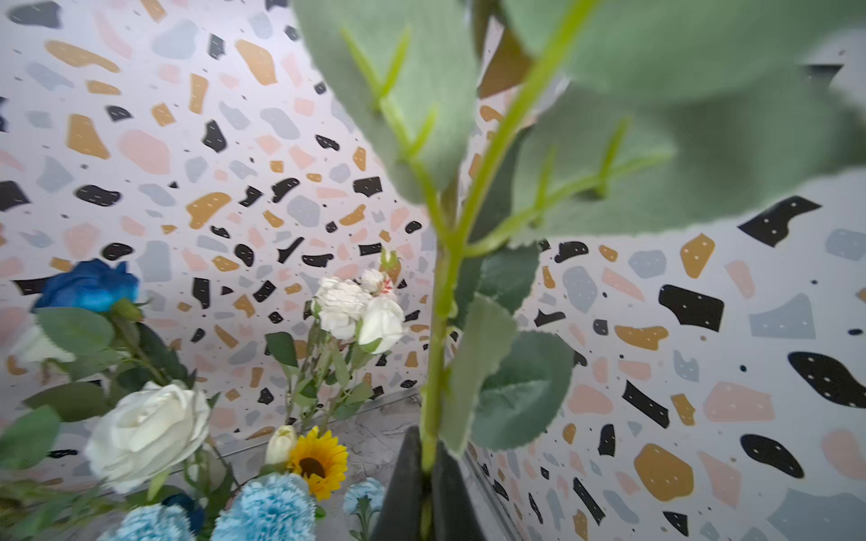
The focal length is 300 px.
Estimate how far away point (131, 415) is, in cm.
25.1
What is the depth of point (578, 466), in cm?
45.9
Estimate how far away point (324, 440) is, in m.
0.360
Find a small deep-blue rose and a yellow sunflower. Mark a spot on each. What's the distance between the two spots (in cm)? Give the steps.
Small deep-blue rose: pixel (88, 288), depth ≈ 26.0 cm
Yellow sunflower: pixel (317, 459), depth ≈ 34.9 cm
Offset across the image ≈ 25.0 cm
Depth offset = 34.9 - 26.0 = 8.9 cm
Distance = √(offset across the image² + depth offset²) = √(25.0² + 8.9²) = 26.5 cm
